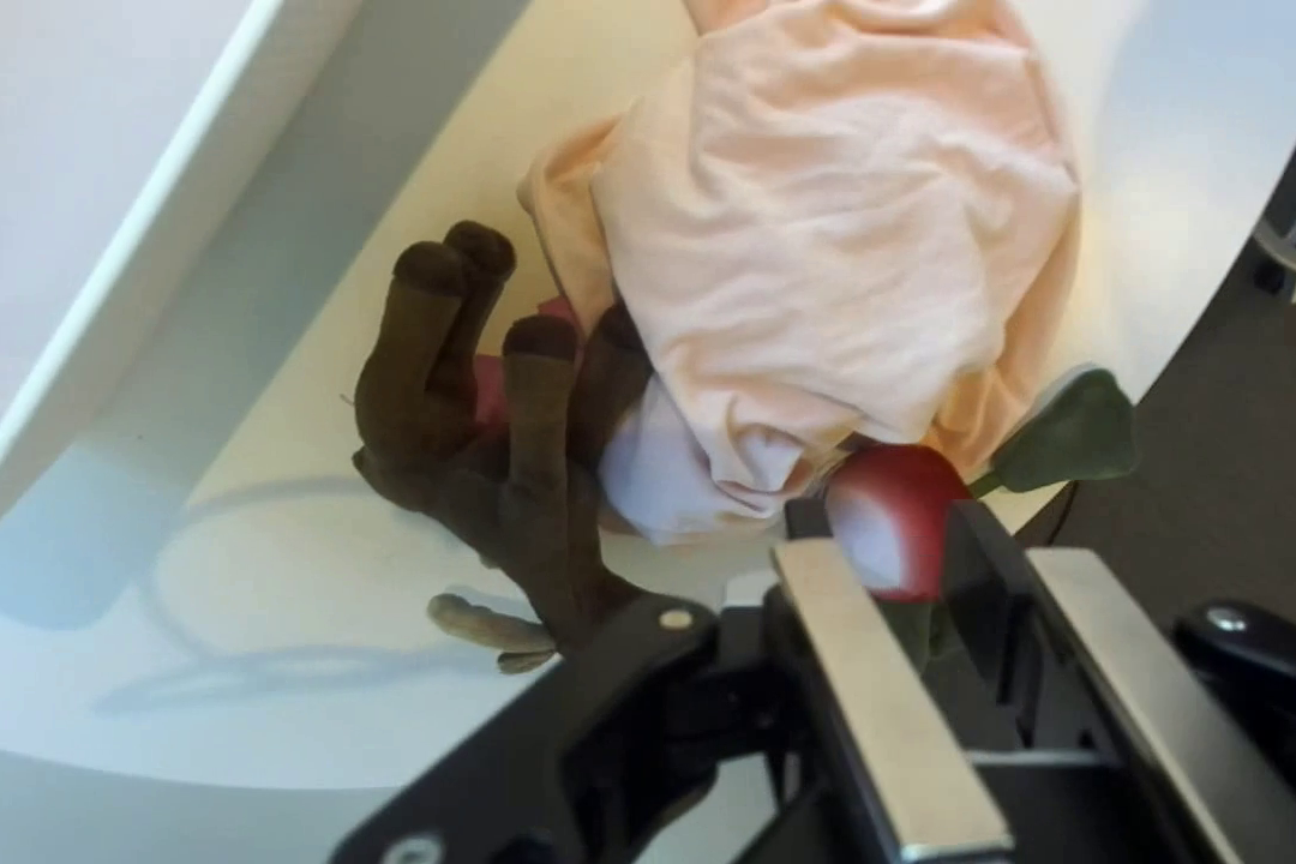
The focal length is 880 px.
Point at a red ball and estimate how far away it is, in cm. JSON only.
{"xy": [901, 516], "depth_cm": 44.0}
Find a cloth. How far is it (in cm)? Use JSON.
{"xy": [835, 228], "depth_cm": 32.9}
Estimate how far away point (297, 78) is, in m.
0.310
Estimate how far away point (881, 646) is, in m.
0.104
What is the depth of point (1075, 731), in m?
0.117
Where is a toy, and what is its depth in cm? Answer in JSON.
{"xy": [531, 445], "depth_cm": 32.7}
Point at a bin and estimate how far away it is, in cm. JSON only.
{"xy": [127, 259], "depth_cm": 23.4}
